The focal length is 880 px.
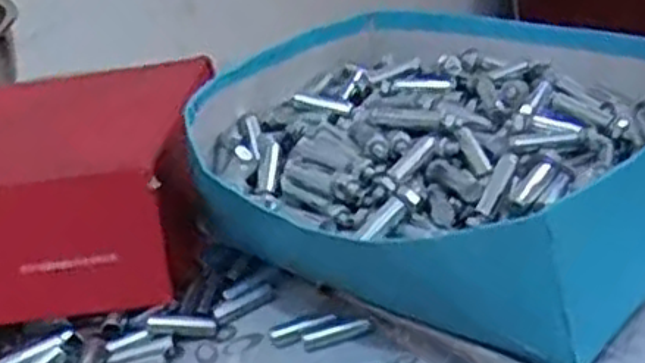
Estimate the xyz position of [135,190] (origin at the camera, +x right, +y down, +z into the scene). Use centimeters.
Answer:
(-10.4, 0.6, 51.7)

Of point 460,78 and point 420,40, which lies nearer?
point 460,78

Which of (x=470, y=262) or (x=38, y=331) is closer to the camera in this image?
(x=470, y=262)

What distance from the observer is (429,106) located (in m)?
0.548

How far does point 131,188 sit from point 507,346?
232 millimetres

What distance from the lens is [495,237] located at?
39.3cm

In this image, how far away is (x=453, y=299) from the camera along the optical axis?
42.1 centimetres

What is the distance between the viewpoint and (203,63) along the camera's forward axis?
67.7cm

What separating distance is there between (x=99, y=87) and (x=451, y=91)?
249 millimetres

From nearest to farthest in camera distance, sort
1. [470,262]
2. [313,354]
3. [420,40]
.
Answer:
[470,262]
[313,354]
[420,40]

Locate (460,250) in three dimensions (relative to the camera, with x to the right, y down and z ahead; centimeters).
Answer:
(6.4, 3.2, 40.4)

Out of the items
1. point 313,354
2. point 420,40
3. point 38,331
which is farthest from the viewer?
point 420,40

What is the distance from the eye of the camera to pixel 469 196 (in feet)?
1.544

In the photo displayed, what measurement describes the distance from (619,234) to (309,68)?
0.989 ft

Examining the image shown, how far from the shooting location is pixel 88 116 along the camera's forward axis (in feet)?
2.134

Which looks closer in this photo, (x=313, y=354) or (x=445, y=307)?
(x=445, y=307)

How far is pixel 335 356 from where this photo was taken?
0.477 metres

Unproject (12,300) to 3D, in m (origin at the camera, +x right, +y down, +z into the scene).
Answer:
(-0.179, 0.071, 0.536)

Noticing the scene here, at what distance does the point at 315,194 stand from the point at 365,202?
0.096 ft

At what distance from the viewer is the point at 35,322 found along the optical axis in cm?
54.0

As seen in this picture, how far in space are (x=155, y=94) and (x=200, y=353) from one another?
0.716 feet

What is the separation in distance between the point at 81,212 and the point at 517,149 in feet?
0.827

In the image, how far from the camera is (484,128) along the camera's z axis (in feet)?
1.738
